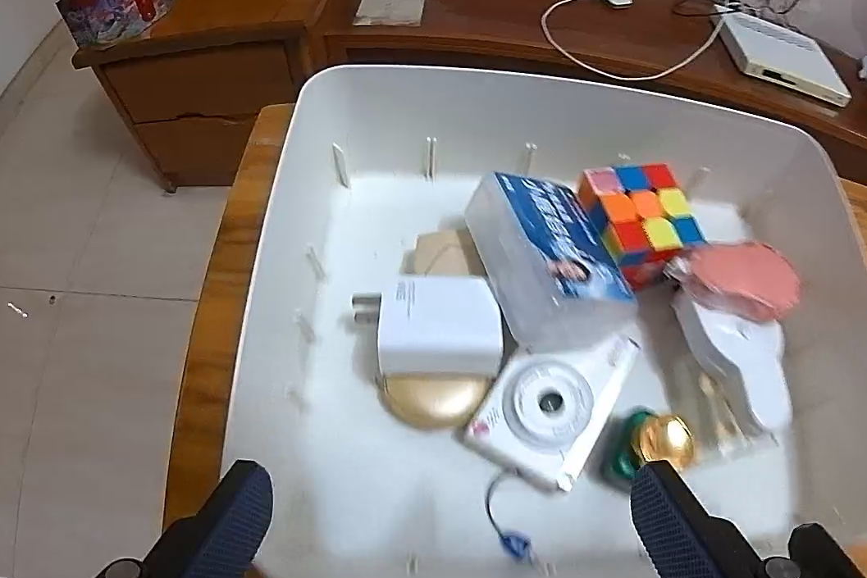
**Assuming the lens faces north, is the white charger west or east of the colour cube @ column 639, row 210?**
west

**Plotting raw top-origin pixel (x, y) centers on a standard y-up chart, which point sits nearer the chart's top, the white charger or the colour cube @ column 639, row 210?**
the white charger

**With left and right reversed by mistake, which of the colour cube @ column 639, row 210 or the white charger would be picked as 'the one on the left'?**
the colour cube

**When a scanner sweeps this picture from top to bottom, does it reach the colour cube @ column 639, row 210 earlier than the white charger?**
yes

